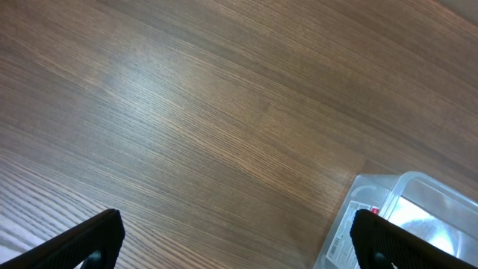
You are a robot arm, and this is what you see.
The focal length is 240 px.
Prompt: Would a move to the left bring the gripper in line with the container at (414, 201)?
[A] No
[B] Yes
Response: A

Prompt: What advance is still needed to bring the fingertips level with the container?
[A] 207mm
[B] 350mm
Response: A

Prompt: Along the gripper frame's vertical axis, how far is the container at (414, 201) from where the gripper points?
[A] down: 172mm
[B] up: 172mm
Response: A

